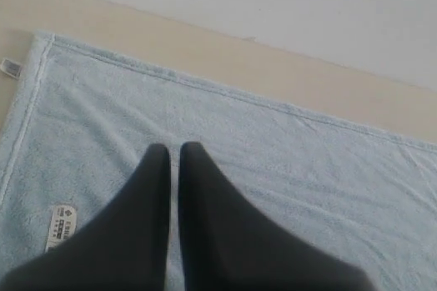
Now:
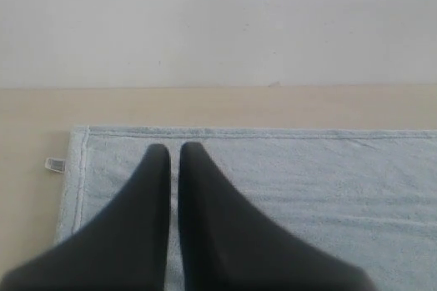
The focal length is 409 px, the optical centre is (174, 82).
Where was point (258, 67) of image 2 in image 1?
[239, 18]
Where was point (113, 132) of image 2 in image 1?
[77, 48]
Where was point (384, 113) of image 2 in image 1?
[337, 98]
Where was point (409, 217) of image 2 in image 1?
[321, 205]
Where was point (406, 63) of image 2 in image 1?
[375, 55]
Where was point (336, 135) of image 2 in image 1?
[287, 109]
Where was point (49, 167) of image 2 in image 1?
[4, 69]
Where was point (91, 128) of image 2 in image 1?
[56, 38]
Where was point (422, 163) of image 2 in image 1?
[351, 157]
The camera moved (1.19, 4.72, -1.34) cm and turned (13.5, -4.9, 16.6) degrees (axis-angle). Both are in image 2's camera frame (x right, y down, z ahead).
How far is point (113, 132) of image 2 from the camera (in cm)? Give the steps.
In image 1: (77, 48)
Lens distortion: small
Corrected for the turn = (77, 48) rotated by (-13.5, 4.9, -16.6) degrees = (120, 168)
Parallax in y = 168 - 132 = 36 px
Pixels from centre = 168 - 82 = 86 px
Depth = (focal length * move down - pixels from centre * move ahead) / parallax = (409 * 4.72 - 86 * (-1.34)) / 36 = (1930.48 - (-115.24)) / 36 = 2045.72 / 36 = 56.8 cm
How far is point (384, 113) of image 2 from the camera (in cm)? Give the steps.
In image 1: (337, 98)
Lens distortion: small
Corrected for the turn = (337, 98) rotated by (-13.5, 4.9, -16.6) degrees = (395, 142)
Parallax in y = 142 - 113 = 29 px
Pixels from centre = 142 - 82 = 60 px
Depth = (focal length * move down - pixels from centre * move ahead) / parallax = (409 * 4.72 - 60 * (-1.34)) / 29 = (1930.48 - (-80.4)) / 29 = 2010.88 / 29 = 69.3 cm
